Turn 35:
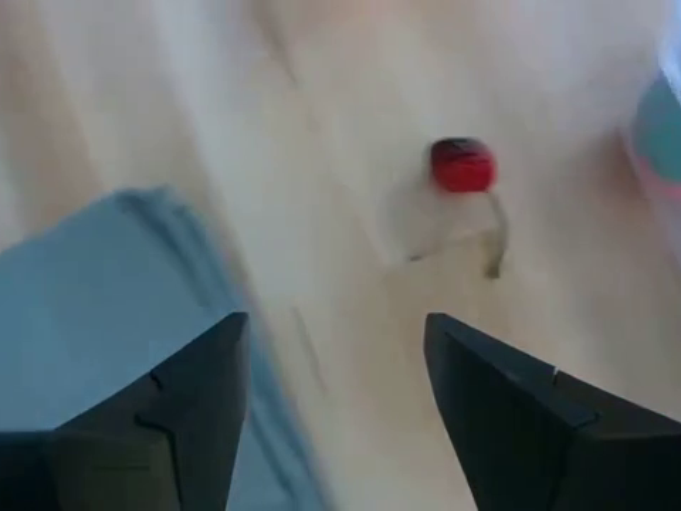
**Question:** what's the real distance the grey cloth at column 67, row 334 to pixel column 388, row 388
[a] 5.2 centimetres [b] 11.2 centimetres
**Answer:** b

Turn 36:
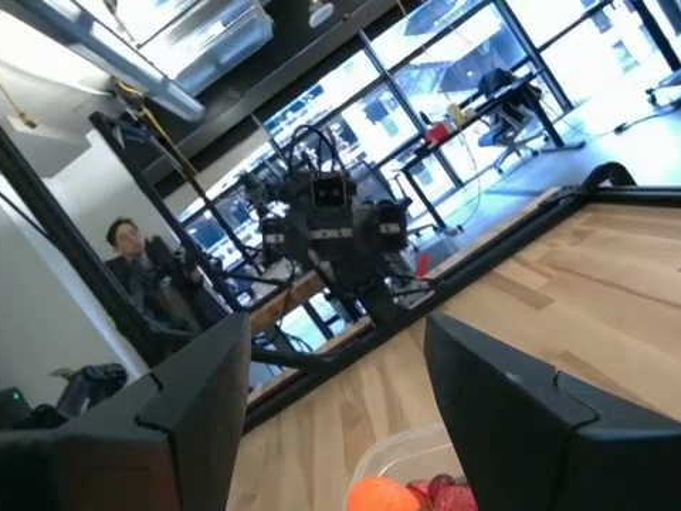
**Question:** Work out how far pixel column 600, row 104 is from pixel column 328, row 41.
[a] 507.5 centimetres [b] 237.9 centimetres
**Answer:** b

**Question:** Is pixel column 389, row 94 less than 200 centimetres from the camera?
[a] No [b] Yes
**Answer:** a

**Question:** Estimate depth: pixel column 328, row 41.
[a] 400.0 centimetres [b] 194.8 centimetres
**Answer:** a

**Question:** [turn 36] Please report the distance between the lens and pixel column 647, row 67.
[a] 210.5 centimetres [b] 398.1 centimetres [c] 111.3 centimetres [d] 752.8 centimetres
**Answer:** b

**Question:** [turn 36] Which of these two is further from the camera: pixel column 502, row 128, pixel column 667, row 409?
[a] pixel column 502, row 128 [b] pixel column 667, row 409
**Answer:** a

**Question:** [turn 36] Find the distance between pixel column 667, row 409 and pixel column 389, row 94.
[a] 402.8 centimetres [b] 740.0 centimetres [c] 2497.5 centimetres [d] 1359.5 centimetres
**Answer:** a

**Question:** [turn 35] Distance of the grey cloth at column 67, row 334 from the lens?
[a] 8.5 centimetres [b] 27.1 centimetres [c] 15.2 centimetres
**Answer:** c

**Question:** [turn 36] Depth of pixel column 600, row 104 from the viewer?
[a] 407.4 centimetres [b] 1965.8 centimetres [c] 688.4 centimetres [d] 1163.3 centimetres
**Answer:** a

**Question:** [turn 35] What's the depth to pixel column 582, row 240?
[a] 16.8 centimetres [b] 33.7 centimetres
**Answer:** a

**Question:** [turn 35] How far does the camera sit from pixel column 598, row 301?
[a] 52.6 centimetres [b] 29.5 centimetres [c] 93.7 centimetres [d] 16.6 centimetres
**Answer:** d

